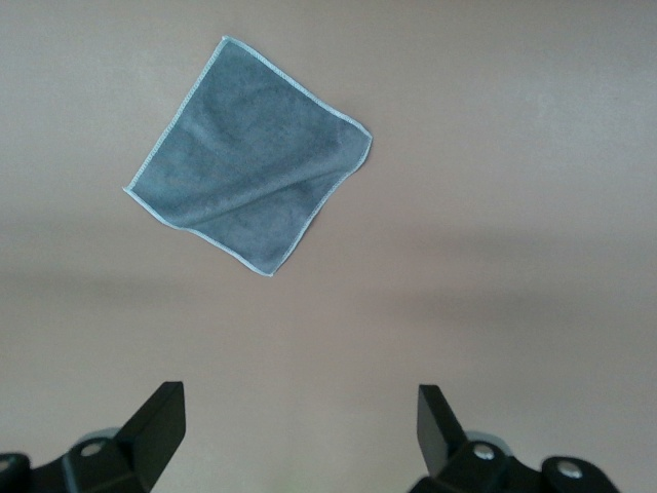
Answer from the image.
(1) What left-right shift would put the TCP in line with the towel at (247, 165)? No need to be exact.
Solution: 9 centimeters to the left
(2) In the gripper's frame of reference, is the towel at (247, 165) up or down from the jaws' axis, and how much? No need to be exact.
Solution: 12 centimeters up
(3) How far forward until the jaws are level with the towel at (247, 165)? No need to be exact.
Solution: about 36 centimeters
